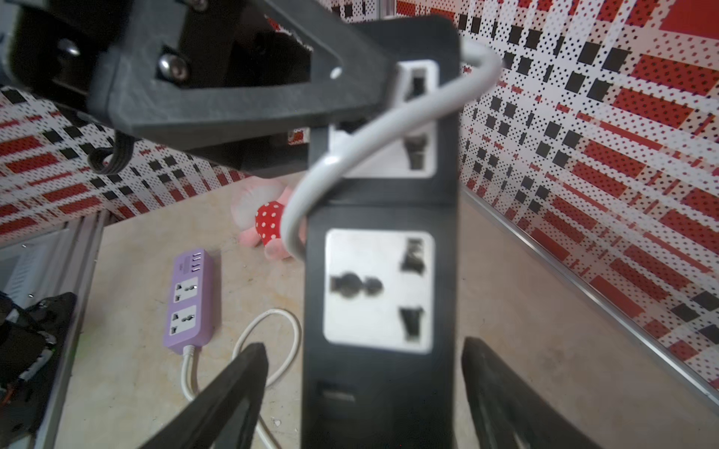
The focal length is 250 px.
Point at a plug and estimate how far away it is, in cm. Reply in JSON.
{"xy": [188, 326], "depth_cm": 35.8}
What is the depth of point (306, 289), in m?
0.080
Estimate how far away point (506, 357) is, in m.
0.344
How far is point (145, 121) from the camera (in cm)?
7.0
